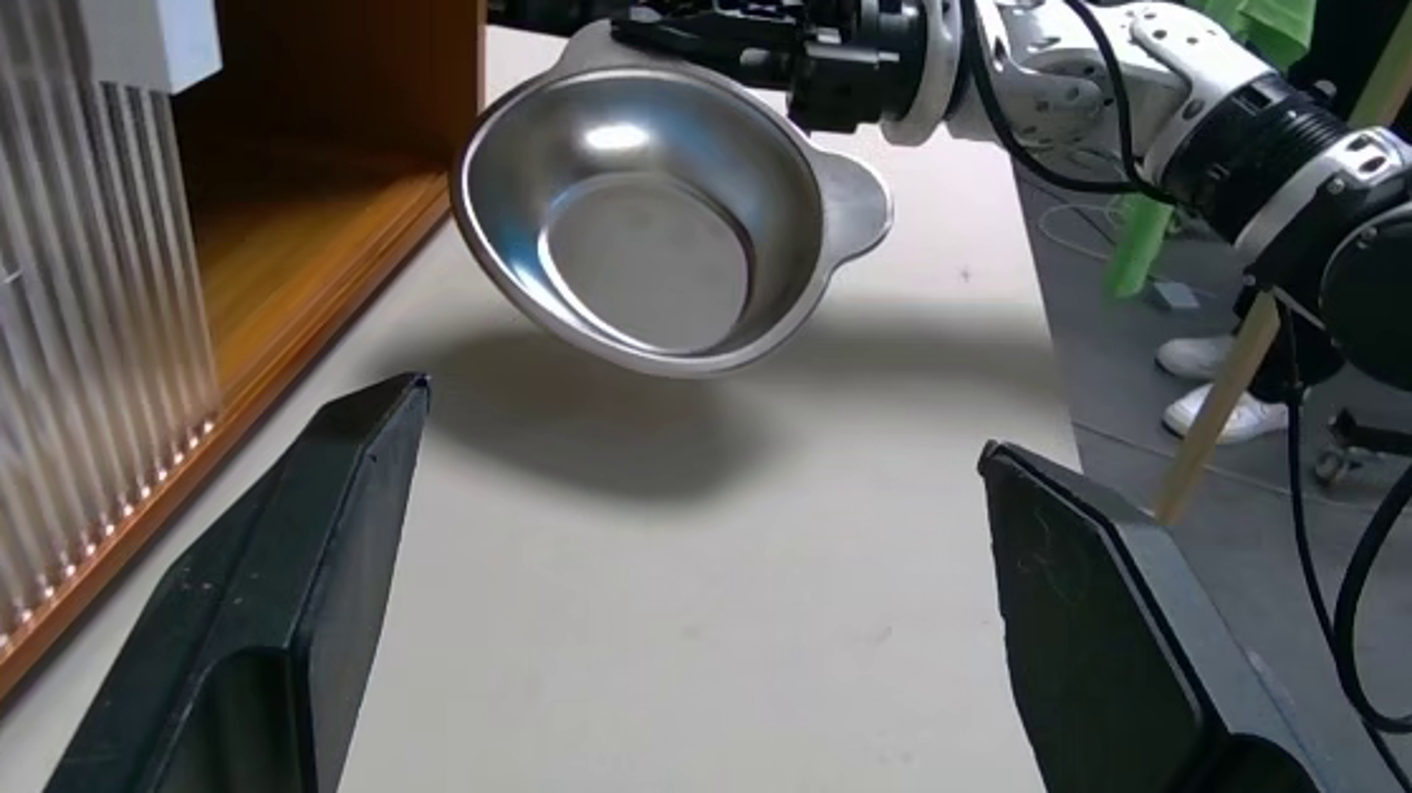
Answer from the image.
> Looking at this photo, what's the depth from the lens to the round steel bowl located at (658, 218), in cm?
I'd estimate 38.4cm.
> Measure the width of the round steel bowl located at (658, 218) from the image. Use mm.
Around 136mm, I'd say.
